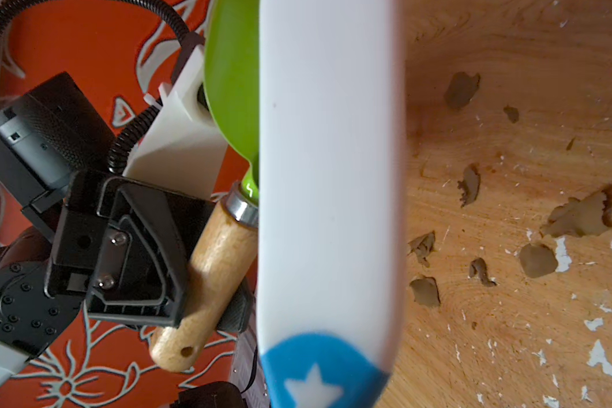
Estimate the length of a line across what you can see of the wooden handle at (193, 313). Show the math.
True size ≈ 7.3 cm
Edges: (166, 369), (239, 222)
Size in pixels = sqrt((239 - 166)^2 + (369 - 222)^2) = 164 px
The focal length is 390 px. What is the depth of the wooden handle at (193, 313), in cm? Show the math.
Depth = focal length * true size / size in pixels = 390 * 7.3 / 164 = 17.4 cm
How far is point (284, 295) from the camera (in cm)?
6.9
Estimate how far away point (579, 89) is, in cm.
23.7
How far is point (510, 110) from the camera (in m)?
0.28
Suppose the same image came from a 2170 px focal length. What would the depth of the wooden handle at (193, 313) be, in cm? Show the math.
Depth = focal length * true size / size in pixels = 2170 * 7.3 / 164 = 96.6 cm
